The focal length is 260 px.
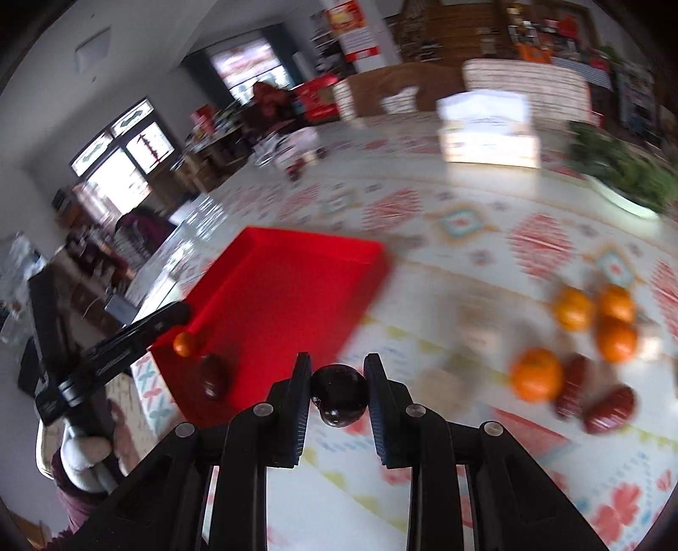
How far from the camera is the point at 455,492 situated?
0.042 m

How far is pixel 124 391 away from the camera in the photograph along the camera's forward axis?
51.8 cm

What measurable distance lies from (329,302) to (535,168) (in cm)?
34.1

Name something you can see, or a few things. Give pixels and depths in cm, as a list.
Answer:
- patterned tablecloth (466, 221): 24.9 cm
- date (213, 375): 22.3 cm

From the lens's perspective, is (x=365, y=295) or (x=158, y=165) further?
(x=158, y=165)

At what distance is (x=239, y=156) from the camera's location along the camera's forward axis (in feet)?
11.557

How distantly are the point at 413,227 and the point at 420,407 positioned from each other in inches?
9.14

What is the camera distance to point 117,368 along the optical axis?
0.417 feet

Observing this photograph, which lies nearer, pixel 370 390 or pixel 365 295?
pixel 370 390

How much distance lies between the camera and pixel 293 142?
0.738 meters

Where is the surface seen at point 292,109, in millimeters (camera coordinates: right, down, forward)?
(-602, -2599, 3008)

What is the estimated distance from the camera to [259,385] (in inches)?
8.78

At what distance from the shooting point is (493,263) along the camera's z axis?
20.5 cm

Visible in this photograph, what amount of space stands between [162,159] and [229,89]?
218.2cm

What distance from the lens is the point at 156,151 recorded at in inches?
138.33

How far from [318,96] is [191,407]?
114.60 inches

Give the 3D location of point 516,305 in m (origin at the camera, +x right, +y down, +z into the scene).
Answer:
(0.147, 0.011, 0.174)

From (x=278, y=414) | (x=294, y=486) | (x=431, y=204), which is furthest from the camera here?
(x=431, y=204)
